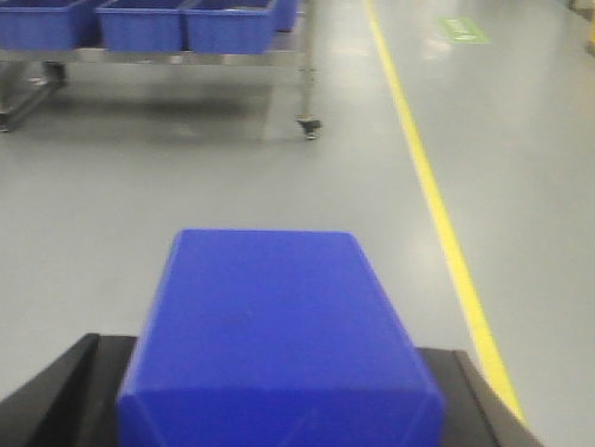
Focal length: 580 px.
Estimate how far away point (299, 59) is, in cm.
240.9
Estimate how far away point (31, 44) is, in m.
2.49
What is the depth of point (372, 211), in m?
2.08
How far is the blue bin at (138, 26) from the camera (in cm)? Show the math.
Physical size: about 33.9 cm
Edge pixels: (102, 26), (183, 26)
Apparent size = 183 - 102 = 81 px
Distance from the camera = focal length * physical size / apparent size = 580 * 33.9 / 81 = 242.7 cm
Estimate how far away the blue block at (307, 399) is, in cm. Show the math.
Physical size: about 4.4 cm
Edge pixels: (118, 399), (442, 399)
Apparent size = 442 - 118 = 324 px
Distance from the camera = focal length * physical size / apparent size = 580 * 4.4 / 324 = 7.9 cm
